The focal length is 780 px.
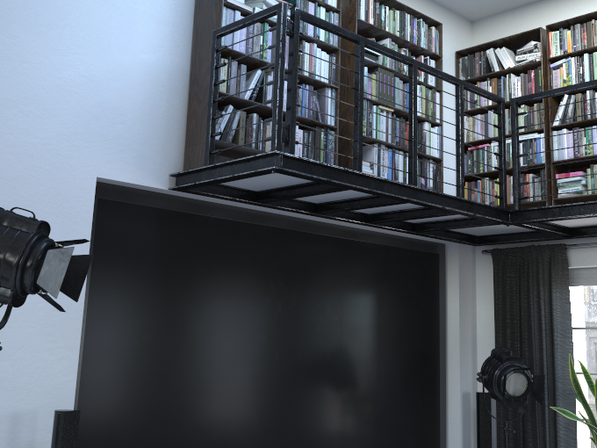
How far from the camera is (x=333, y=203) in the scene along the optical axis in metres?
5.27

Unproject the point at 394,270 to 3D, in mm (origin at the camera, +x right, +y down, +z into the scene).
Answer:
(761, 362, 6173)

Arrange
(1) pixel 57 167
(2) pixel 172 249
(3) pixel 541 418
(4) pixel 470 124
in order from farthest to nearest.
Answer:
1. (4) pixel 470 124
2. (3) pixel 541 418
3. (2) pixel 172 249
4. (1) pixel 57 167

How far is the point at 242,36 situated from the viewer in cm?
477

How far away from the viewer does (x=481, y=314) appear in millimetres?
6651

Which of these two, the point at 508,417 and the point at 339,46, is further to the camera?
the point at 508,417

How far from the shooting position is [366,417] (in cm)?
581

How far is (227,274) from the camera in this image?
16.5ft

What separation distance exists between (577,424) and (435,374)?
1.14 meters

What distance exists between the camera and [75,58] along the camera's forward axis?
14.1ft

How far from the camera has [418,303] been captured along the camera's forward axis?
250 inches

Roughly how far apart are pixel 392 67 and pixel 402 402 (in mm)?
2572

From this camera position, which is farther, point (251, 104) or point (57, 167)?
point (251, 104)

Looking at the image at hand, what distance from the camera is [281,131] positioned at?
4025 millimetres

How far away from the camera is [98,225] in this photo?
4439 millimetres

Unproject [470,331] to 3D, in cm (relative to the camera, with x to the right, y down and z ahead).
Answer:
(145, 90, 660)

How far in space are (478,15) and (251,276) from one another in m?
3.45

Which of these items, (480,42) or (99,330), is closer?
(99,330)

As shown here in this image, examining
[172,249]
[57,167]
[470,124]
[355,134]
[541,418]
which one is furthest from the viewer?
[470,124]

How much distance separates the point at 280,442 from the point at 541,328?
229cm

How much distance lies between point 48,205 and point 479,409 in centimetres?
382

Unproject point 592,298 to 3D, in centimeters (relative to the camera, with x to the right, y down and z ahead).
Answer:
(231, 58, 609)

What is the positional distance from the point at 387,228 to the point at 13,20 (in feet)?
10.0
